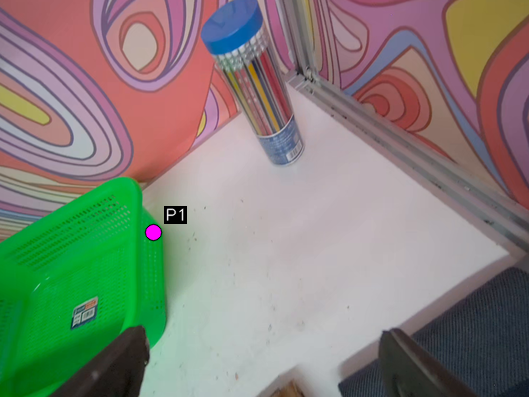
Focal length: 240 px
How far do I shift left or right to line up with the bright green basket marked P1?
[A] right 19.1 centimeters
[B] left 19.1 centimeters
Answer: [B] left 19.1 centimeters
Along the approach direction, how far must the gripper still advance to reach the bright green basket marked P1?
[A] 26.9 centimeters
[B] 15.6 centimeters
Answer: [A] 26.9 centimeters
